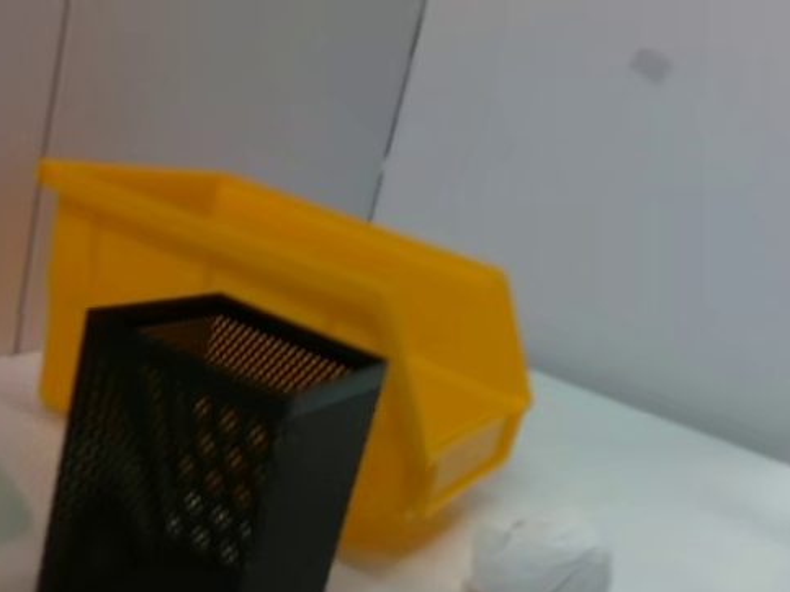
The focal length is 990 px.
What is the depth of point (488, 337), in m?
0.518
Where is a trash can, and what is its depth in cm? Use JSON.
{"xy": [296, 278], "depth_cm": 41.2}
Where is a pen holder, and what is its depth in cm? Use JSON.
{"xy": [198, 493], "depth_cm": 29.4}
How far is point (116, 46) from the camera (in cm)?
54.3
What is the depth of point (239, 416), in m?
0.283
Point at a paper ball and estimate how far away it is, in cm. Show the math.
Location: (543, 566)
Edges: (471, 551), (610, 576)
Apparent span = √((610 − 471)² + (576 − 551)²) = 141 px
Real span ≈ 5.8 cm
Distance from the camera = focal length × real span / apparent span = 990 × 5.8 / 141 = 40.7 cm
